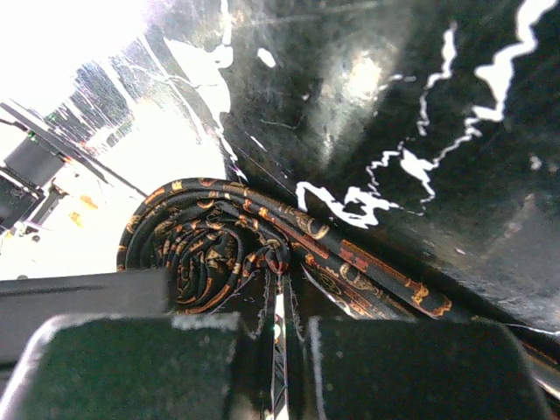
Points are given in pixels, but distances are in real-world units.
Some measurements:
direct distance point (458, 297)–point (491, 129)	60 mm
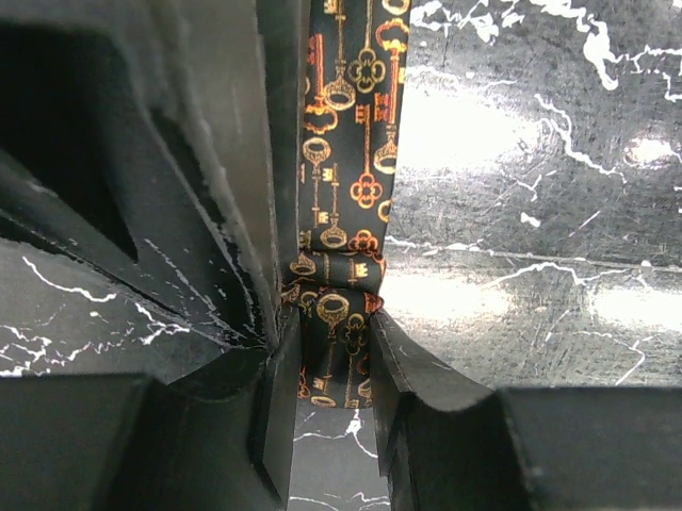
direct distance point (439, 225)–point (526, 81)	58 mm
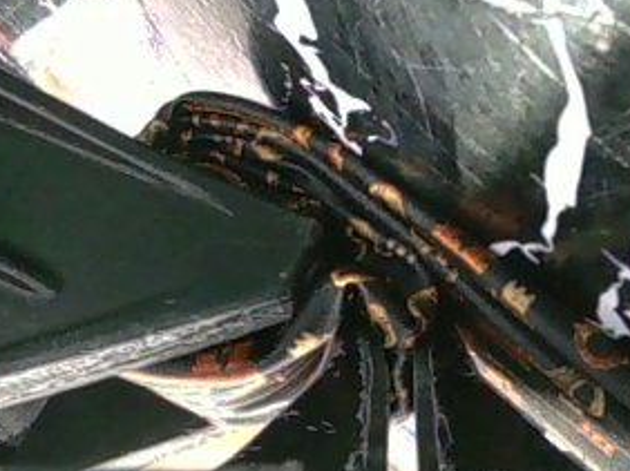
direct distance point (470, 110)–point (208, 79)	75 mm
